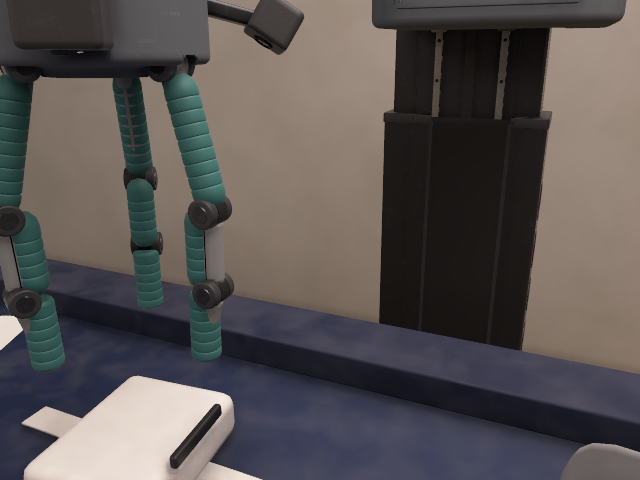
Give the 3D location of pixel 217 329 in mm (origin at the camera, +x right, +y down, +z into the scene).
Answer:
(-54, 47, 294)

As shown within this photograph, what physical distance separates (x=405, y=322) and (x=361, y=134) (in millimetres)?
969

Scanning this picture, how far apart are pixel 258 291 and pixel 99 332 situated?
1.763m

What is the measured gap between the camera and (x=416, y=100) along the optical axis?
0.917m

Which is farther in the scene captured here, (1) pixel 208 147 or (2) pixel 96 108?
(2) pixel 96 108

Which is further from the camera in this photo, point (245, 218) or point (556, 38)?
point (245, 218)

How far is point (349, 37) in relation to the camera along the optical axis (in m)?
1.788

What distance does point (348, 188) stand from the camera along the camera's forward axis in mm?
1951

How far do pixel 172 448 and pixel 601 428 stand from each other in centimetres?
25.6

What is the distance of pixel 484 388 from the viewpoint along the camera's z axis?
14.52 inches

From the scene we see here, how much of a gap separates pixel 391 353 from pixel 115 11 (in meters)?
0.288

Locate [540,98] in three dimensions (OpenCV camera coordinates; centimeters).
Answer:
(33.2, -21.3, 84.5)

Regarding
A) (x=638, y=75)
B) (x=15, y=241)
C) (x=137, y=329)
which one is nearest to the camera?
(x=15, y=241)

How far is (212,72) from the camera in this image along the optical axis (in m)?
2.034

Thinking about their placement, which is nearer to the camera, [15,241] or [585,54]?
[15,241]

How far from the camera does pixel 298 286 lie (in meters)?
2.166

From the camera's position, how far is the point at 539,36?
81.9cm

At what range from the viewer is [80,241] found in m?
2.597

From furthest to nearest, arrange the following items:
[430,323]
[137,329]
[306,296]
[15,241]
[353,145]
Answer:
[306,296], [353,145], [430,323], [137,329], [15,241]

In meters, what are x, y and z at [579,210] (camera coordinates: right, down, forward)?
(0.770, -0.087, 1.662)

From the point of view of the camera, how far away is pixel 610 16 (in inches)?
24.56

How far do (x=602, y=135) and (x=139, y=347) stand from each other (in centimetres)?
150.5

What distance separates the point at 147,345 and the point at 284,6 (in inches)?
12.10
